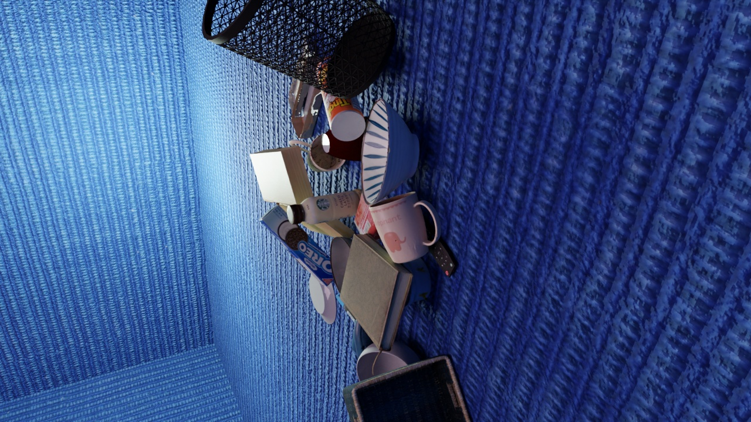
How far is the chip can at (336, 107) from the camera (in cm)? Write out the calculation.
Edge pixels: (318, 71), (362, 134)
Real size across the view ≈ 14.5 cm
Size in pixels = √((362 - 318)² + (134 - 71)²) = 77 px
Focal length ≈ 540 px
Distance = focal length × real size / size in pixels = 540 × 14.5 / 77 = 101.7 cm
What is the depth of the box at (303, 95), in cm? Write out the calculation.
Edge pixels: (306, 42), (300, 138)
Real size across the view ≈ 23.0 cm
Size in pixels = √((306 - 300)² + (138 - 42)²) = 96 px
Distance = focal length × real size / size in pixels = 540 × 23.0 / 96 = 129.4 cm
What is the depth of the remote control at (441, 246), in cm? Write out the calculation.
Edge pixels: (424, 215), (456, 268)
Real size across the view ≈ 10.5 cm
Size in pixels = √((456 - 424)² + (268 - 215)²) = 62 px
Distance = focal length × real size / size in pixels = 540 × 10.5 / 62 = 91.5 cm
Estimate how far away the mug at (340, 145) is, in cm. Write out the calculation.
Edge pixels: (322, 143), (362, 143)
Real size across the view ≈ 7.8 cm
Size in pixels = 362 - 322 = 40 px
Distance = focal length × real size / size in pixels = 540 × 7.8 / 40 = 105.3 cm
